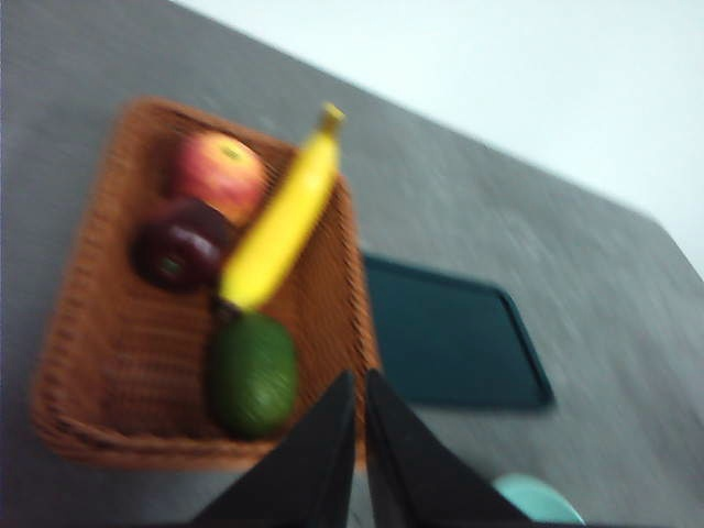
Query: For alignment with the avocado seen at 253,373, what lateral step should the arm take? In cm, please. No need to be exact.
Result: 6 cm left to line up with the avocado seen at 253,373.
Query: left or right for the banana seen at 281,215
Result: Easy: left.
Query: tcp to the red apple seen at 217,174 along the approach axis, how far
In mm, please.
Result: 259 mm more.
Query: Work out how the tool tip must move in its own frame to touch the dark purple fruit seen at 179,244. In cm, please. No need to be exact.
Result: The hand-frame displacement from the fingertips to the dark purple fruit seen at 179,244 is 12 cm left, 3 cm down and 20 cm forward.
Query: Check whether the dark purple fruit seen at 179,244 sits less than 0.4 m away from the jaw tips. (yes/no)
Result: Yes
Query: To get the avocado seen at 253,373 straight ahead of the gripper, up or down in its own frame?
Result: For pointing at the avocado seen at 253,373, the required vertical shift in the gripper's own frame is down.
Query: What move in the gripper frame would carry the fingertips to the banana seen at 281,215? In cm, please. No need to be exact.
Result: The TCP reaches the banana seen at 281,215 after a tool-frame translation of 6 cm left, 3 cm down and 28 cm forward.
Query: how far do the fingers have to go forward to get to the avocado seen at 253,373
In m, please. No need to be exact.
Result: About 0.15 m along the axis.
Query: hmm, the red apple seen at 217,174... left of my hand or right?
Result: Looks like left.
